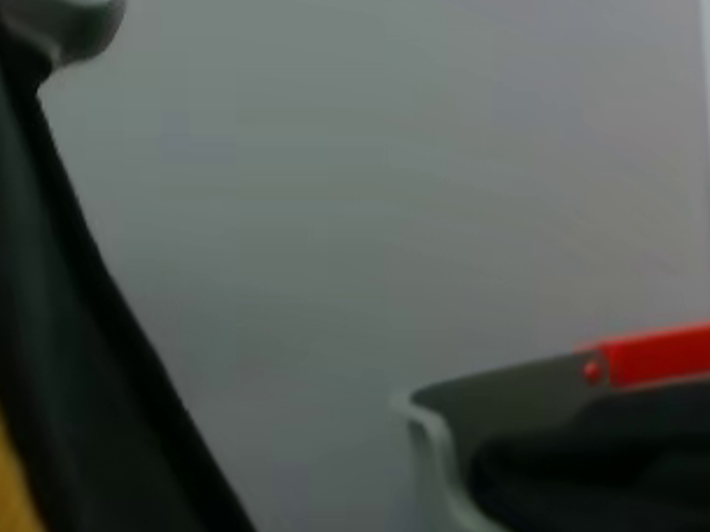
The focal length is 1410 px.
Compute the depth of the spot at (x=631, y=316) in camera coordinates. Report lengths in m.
0.807 m
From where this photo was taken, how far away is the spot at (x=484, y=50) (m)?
0.773 m
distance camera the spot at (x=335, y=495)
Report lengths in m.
0.778 m
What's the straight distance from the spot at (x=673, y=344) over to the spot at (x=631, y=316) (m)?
0.096 m
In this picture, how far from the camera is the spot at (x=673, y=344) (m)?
0.711 m
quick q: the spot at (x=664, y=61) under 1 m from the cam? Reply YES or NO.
YES
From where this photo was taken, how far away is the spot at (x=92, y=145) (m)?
0.728 m
